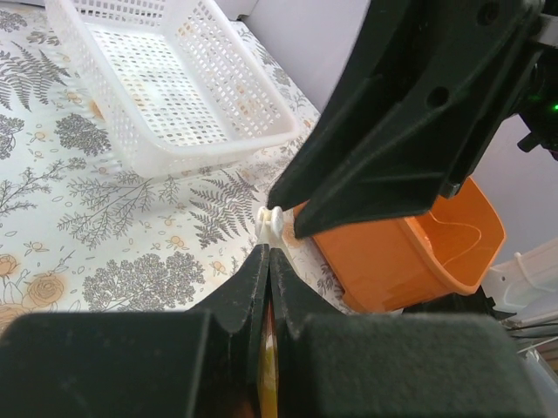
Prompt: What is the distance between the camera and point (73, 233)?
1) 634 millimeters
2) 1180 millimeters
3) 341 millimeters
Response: 3

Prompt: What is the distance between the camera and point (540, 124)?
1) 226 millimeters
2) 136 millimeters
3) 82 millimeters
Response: 1

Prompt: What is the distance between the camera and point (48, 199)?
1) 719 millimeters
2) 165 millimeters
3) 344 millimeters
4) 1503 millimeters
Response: 3

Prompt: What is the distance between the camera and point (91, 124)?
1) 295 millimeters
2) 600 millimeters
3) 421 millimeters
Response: 3

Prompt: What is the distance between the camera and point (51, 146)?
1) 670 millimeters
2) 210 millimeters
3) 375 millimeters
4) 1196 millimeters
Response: 3

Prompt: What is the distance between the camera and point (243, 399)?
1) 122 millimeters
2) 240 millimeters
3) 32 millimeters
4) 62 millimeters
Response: 4

